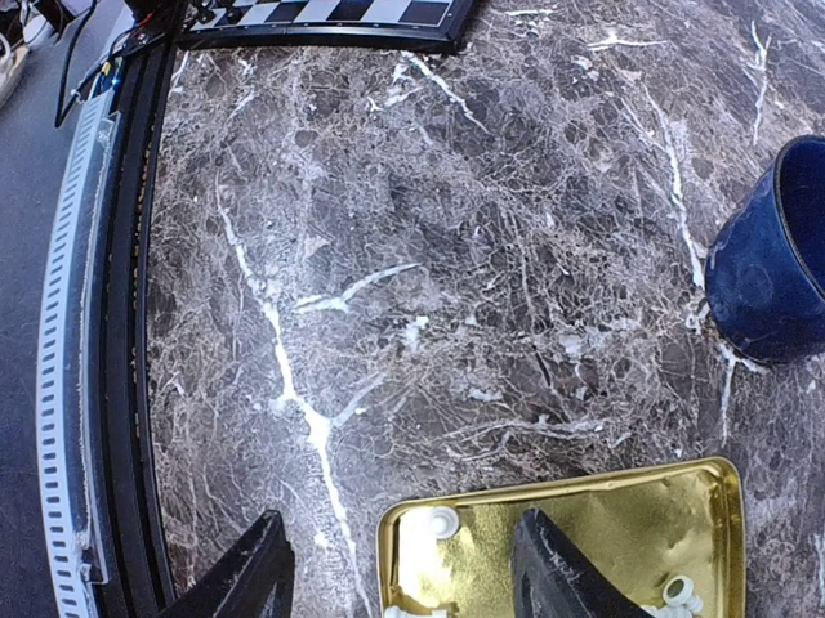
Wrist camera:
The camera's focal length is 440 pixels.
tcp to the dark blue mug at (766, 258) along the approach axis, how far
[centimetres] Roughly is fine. 7 cm.
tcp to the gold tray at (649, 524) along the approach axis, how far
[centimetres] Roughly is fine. 5 cm.
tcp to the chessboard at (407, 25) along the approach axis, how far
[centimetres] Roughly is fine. 28 cm.
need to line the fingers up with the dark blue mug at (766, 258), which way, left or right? Easy: right.
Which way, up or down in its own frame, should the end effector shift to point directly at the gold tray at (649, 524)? You'd move down.
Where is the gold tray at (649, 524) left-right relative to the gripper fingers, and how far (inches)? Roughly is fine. Something like 5 in to the right.
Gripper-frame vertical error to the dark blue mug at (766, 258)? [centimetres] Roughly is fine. Shift 5 cm up.
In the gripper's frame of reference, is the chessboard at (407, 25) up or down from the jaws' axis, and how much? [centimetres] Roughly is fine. It's 16 cm up.
